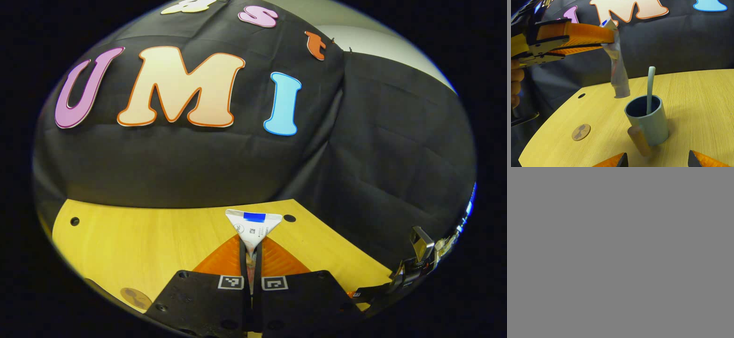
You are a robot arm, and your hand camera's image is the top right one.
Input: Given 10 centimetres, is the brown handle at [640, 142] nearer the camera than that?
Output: no
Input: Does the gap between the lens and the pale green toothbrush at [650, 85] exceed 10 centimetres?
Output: yes
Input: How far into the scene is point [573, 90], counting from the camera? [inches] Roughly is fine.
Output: around 32 inches
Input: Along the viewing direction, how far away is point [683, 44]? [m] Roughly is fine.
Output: around 0.48 metres
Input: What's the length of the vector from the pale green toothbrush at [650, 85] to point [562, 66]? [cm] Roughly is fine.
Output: around 68 centimetres
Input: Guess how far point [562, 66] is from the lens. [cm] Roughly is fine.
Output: around 72 centimetres
